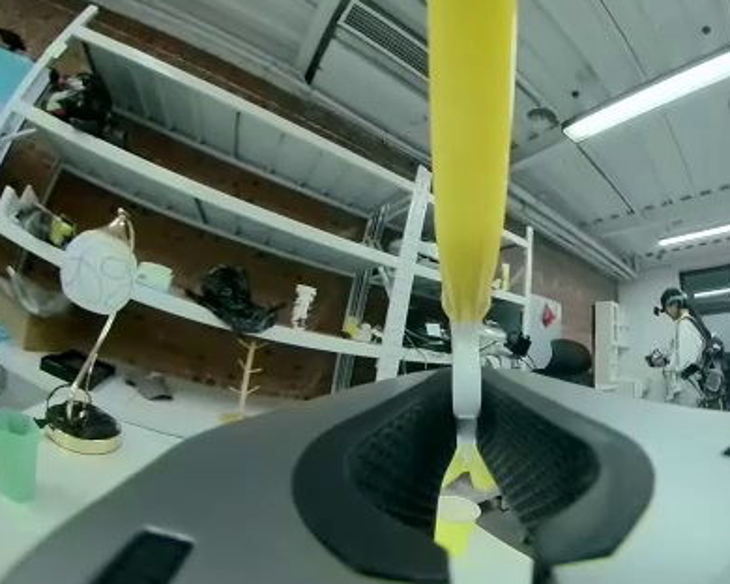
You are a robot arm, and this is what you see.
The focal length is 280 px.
The distance between the lens and pixel column 272, row 375 is 1.84m.
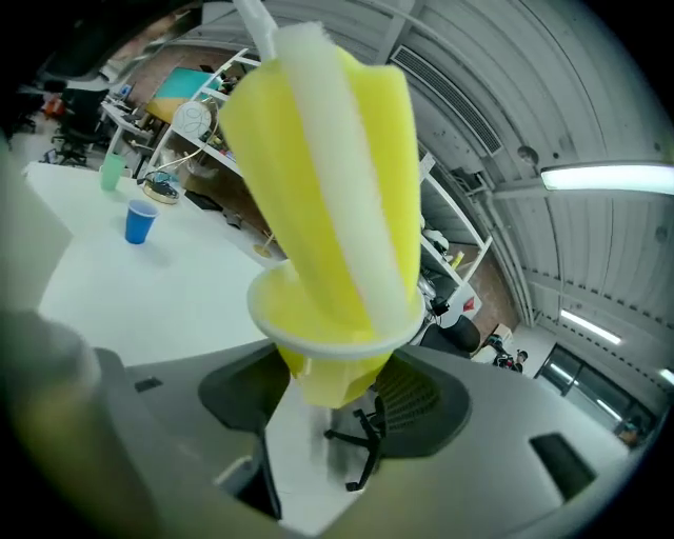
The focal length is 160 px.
The distance between the lens and pixel column 470, row 164 is 1.26m.
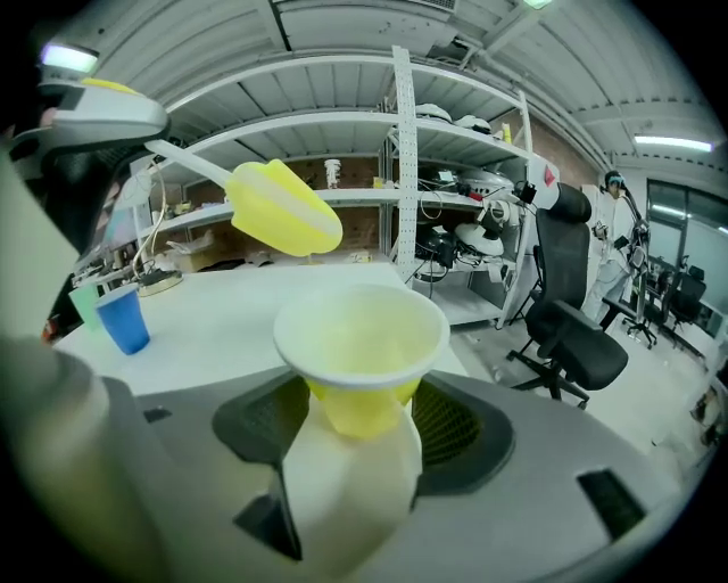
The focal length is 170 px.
The distance between the lens and pixel column 485, row 220 is 1.08m.
